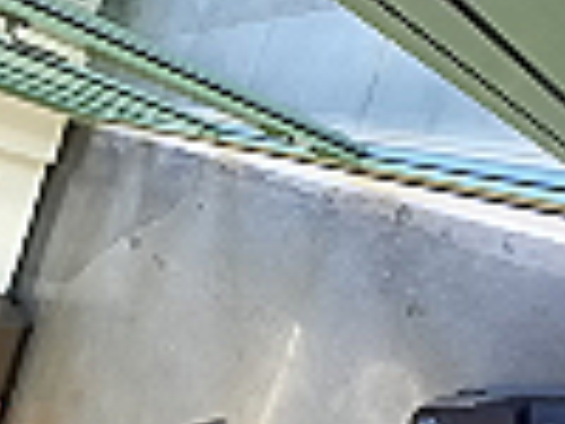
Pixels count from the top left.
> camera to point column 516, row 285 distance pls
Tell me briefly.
About 1.21m.
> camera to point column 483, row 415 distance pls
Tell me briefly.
About 0.94m.
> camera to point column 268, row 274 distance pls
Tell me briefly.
About 1.98m.
